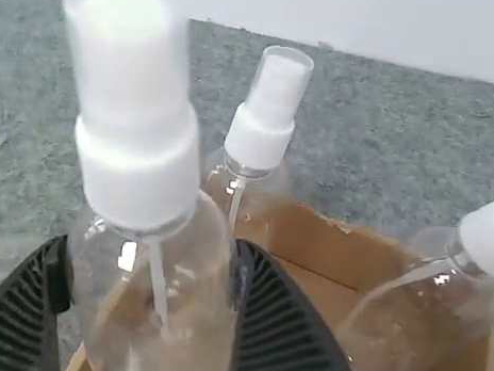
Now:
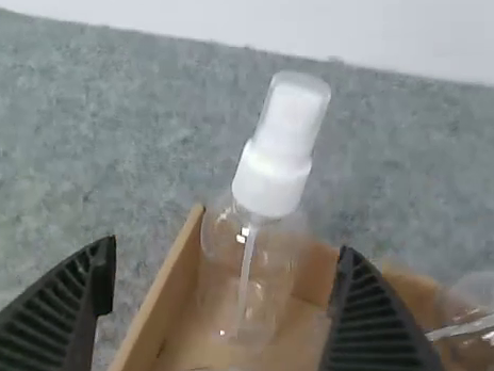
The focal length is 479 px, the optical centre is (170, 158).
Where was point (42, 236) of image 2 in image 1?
[43, 192]
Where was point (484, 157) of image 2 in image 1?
[455, 141]
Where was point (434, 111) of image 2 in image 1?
[413, 97]
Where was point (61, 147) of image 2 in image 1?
[62, 113]
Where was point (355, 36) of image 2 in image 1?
[344, 23]
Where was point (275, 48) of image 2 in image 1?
[268, 31]
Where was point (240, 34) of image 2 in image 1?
[236, 16]
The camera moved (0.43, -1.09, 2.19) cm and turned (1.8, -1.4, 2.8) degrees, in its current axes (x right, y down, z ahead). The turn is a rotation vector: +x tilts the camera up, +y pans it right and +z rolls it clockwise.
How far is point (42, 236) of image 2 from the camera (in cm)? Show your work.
Same point in image 1: (43, 192)
Lens distortion: small
With the camera's turn undone = (43, 192) rotated by (-1.8, 1.4, -2.8) degrees = (57, 213)
Parallax in y = 213 - 236 = -23 px
Pixels from centre = 213 - 158 = 55 px
Depth = (focal length * move down - pixels from centre * move ahead) / parallax = (479 * (-1.09) - 55 * 2.19) / (-23) = (-522.11 - 120.45) / (-23) = -642.56 / (-23) = 27.9 cm
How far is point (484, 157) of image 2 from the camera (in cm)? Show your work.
Same point in image 1: (455, 141)
Lens distortion: small
With the camera's turn undone = (455, 141) rotated by (-1.8, 1.4, -2.8) degrees = (470, 142)
Parallax in y = 142 - 157 = -15 px
Pixels from centre = 142 - 158 = -16 px
Depth = (focal length * move down - pixels from centre * move ahead) / parallax = (479 * (-1.09) - (-16) * 2.19) / (-15) = (-522.11 - (-35.04)) / (-15) = -487.07 / (-15) = 32.5 cm
